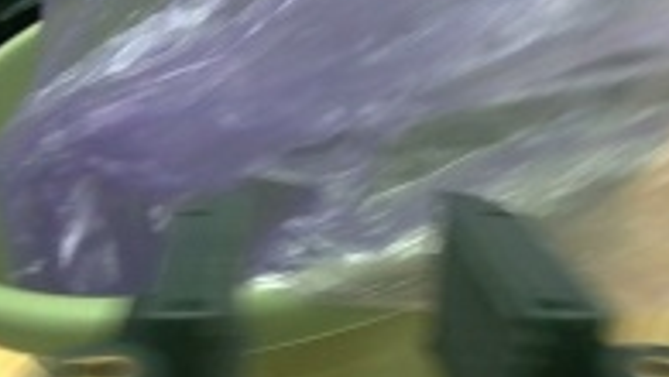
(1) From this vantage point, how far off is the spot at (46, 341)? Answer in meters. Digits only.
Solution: 0.134
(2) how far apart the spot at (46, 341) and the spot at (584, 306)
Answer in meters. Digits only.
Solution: 0.098
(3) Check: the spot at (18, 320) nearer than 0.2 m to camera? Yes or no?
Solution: yes
